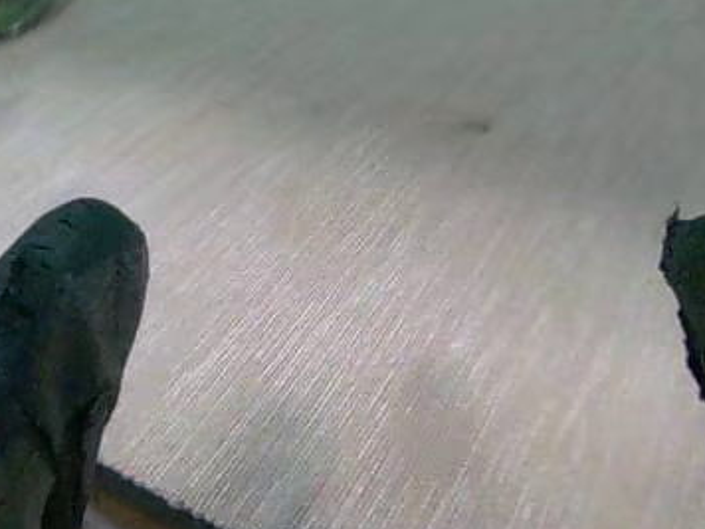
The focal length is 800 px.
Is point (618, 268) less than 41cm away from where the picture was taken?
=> yes
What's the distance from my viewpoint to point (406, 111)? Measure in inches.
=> 12in
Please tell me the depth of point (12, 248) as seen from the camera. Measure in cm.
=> 9cm
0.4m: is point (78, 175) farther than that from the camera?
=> no
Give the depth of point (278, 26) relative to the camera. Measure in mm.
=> 355mm
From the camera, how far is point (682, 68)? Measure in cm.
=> 31cm
